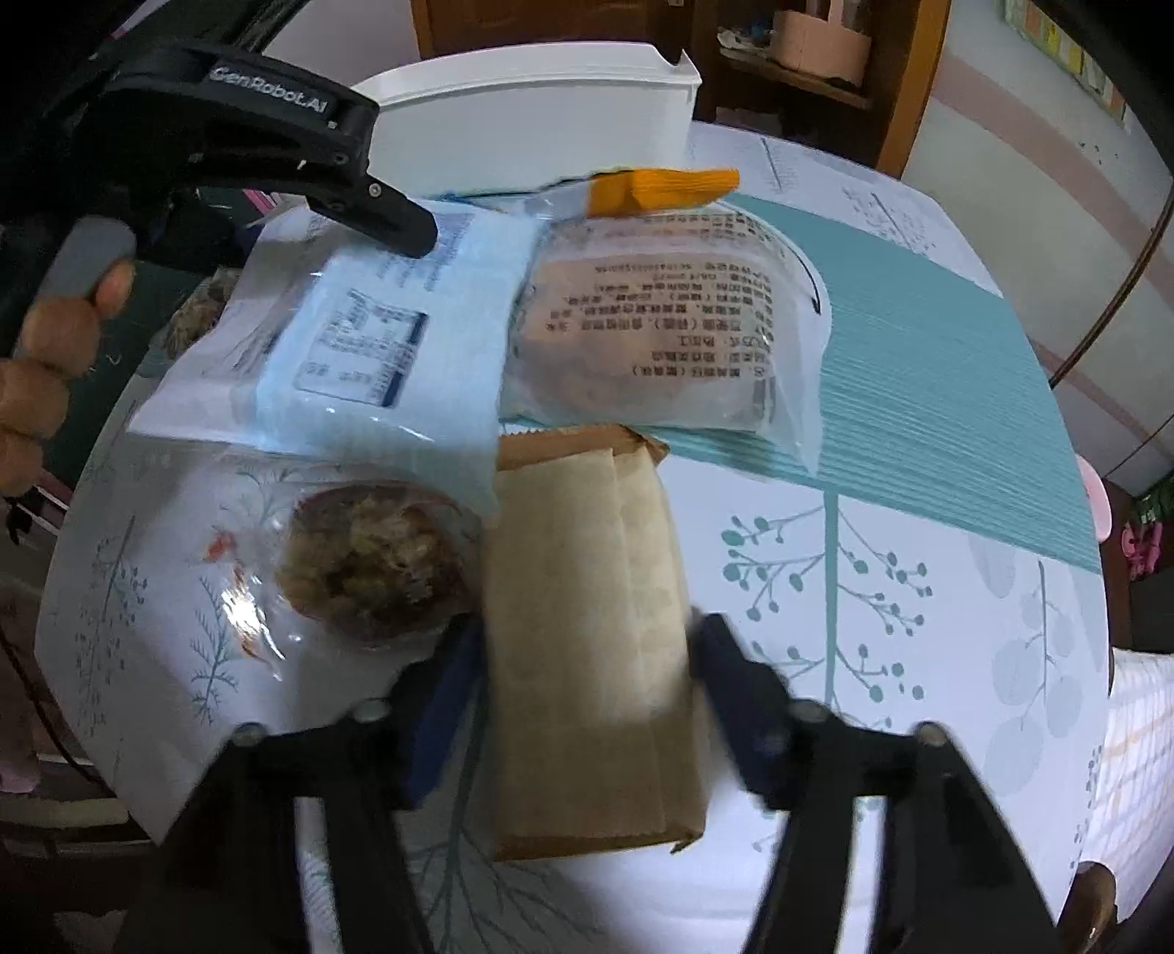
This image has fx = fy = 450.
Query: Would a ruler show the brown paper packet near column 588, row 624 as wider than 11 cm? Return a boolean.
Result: False
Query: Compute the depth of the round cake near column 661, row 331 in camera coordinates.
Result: Approx. 12 cm
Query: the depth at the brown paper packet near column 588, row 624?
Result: Approx. 11 cm
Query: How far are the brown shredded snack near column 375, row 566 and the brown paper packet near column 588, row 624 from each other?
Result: Approx. 6 cm
